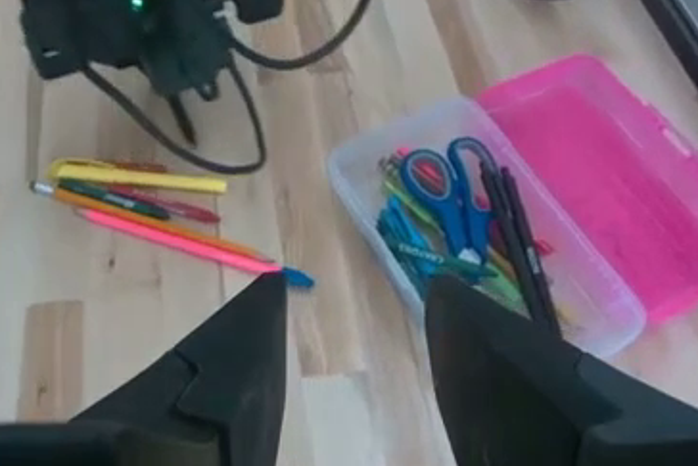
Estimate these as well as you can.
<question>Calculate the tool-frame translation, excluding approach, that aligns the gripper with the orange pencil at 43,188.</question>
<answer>Left by 20.2 cm; down by 10.6 cm.</answer>
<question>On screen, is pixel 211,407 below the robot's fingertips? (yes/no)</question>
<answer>Yes.</answer>
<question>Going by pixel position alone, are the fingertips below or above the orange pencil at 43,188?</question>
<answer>Below.</answer>
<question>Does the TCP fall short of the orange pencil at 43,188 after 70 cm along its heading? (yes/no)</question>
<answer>No.</answer>
